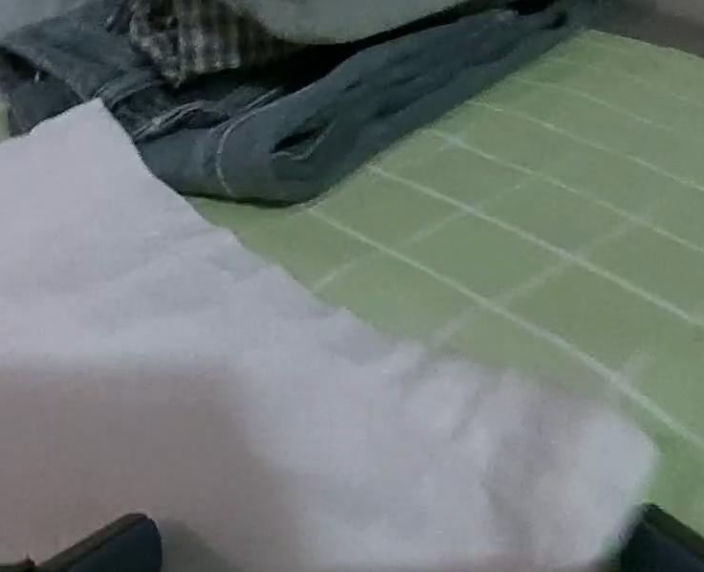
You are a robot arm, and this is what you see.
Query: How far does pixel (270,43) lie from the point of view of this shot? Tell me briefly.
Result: Its depth is about 12.5 inches.
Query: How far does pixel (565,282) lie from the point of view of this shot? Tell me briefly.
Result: Its depth is about 8.4 inches.
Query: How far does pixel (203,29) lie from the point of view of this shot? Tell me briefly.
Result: Its depth is about 12.2 inches.
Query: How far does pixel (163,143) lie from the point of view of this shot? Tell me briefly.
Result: Its depth is about 11.9 inches.
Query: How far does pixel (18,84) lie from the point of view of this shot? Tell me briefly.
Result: Its depth is about 14.1 inches.
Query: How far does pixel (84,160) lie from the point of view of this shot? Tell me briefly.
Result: Its depth is about 11.2 inches.
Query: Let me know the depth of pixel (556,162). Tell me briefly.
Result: The depth is 10.9 inches.
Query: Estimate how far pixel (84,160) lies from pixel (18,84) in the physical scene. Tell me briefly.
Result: 4.7 inches or so.
